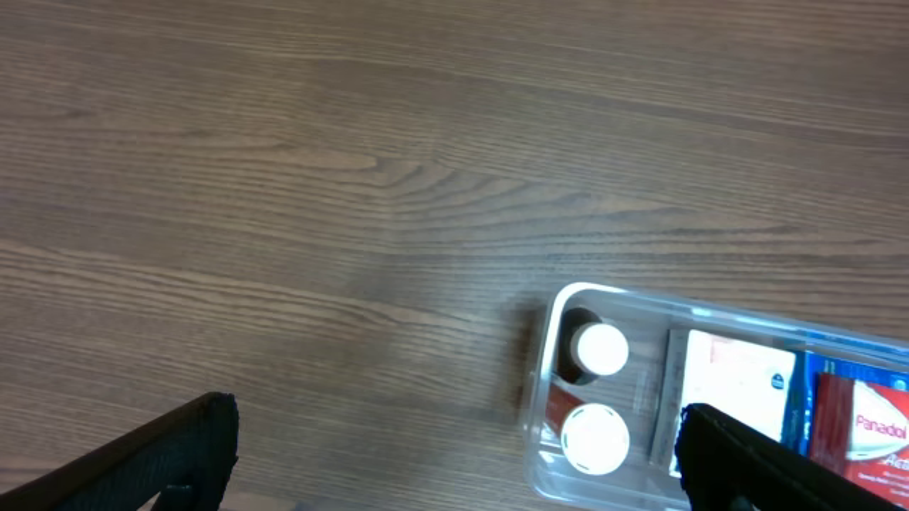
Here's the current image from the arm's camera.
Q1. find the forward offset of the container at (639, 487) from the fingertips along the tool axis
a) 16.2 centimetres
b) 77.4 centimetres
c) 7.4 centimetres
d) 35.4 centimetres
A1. a

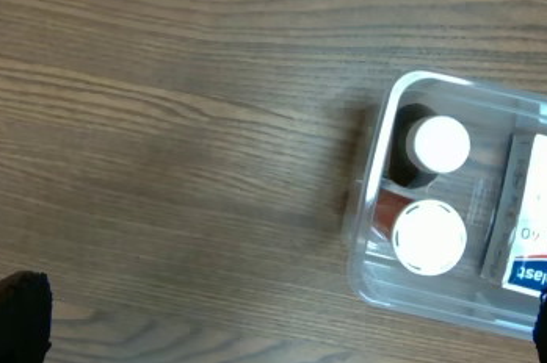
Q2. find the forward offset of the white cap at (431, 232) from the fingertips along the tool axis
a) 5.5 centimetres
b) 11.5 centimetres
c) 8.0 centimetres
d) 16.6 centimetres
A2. b

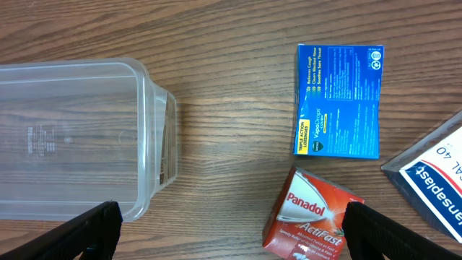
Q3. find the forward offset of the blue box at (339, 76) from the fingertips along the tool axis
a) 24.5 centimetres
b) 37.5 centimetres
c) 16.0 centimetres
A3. c

